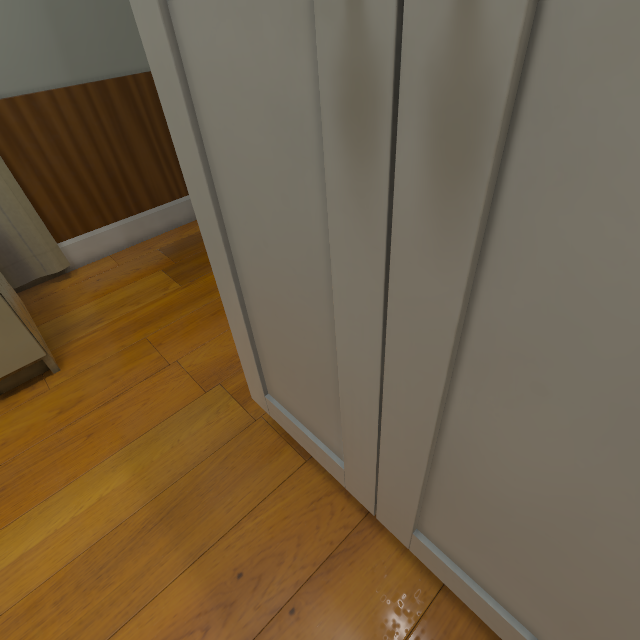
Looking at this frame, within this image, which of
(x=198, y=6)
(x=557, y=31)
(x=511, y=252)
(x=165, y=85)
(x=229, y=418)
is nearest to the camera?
(x=557, y=31)

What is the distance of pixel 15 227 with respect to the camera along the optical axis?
1.089 m

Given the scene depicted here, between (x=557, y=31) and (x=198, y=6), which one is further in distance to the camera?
(x=198, y=6)

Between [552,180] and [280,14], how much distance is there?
0.608 feet

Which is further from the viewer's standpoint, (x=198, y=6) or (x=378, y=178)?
(x=198, y=6)

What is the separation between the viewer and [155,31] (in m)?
0.323

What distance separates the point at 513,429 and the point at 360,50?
0.805ft

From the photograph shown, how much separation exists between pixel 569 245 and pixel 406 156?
91 mm

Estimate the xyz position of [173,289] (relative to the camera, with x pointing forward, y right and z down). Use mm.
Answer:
(1157, -445, -93)

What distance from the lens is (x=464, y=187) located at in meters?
0.188

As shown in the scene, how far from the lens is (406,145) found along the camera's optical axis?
0.656ft

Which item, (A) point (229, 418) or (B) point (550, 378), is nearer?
(B) point (550, 378)

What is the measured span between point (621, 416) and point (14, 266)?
143.4 cm

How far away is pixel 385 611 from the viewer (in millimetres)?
525

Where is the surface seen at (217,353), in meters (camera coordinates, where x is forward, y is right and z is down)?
(0.933, -0.251, 0.082)

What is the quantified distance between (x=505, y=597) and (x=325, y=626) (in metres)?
0.265

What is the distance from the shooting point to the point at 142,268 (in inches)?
49.75

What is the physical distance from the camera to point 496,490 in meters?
0.304

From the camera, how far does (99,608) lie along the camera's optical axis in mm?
552

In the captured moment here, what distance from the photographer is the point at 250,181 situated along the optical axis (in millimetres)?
345

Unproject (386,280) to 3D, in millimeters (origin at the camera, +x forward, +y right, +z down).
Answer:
(267, 47, -28)

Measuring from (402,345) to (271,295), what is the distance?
0.192 m

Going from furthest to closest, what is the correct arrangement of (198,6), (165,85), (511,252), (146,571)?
1. (146,571)
2. (165,85)
3. (198,6)
4. (511,252)
